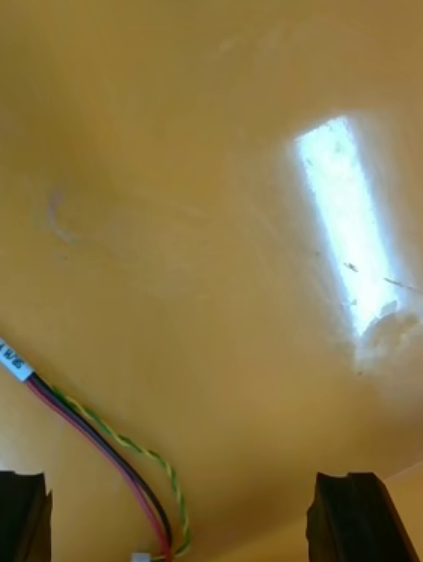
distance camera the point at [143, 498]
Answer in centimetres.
19.8 cm.
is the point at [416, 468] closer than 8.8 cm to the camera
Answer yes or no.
No.
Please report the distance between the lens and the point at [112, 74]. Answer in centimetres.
13.4 cm.
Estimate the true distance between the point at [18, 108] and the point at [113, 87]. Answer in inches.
0.9 in.
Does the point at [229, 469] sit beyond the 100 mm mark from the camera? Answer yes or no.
Yes.
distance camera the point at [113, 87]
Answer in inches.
5.4 in.
